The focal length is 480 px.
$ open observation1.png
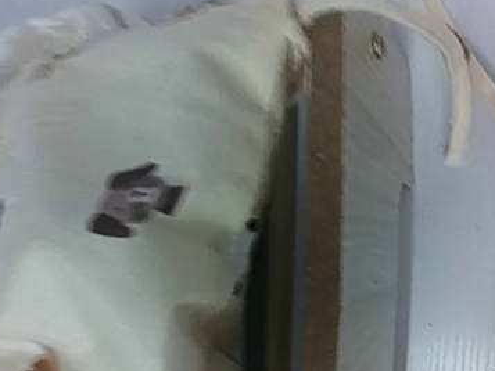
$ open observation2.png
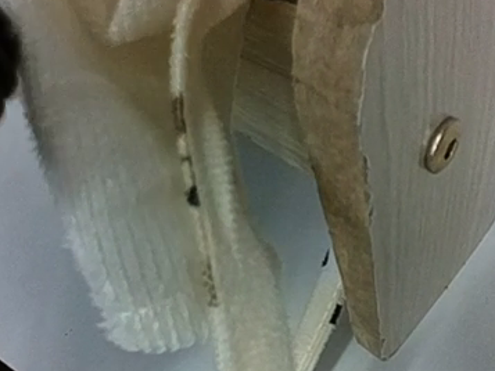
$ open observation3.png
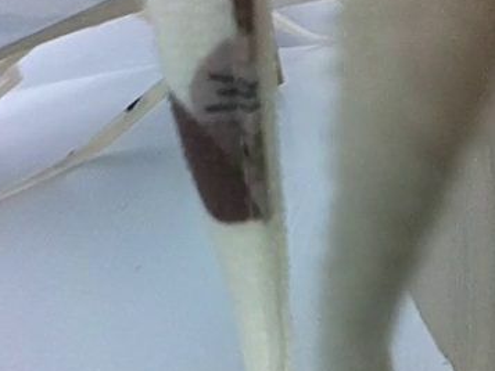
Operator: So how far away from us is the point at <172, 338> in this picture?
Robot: ~16 centimeters.
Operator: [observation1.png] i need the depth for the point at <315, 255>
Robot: ~15 centimeters.
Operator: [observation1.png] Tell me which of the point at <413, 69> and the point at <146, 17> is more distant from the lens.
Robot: The point at <146, 17>.
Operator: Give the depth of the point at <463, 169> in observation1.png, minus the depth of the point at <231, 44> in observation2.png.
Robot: 19 centimeters.
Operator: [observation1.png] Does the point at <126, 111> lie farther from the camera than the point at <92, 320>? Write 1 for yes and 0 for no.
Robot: 1
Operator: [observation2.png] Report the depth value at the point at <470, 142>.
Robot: ~11 centimeters.
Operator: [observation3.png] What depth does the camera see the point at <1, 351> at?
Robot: ~17 centimeters.
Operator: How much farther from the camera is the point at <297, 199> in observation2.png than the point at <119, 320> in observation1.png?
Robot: 7 centimeters.
